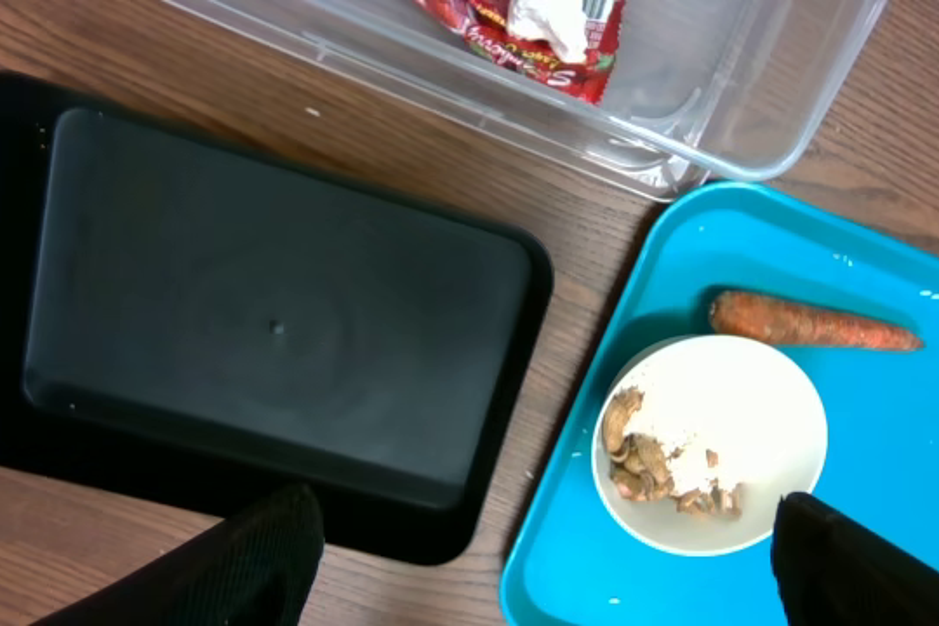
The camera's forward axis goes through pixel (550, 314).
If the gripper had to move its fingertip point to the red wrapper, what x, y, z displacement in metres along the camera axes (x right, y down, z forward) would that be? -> (-0.021, -0.155, 0.158)
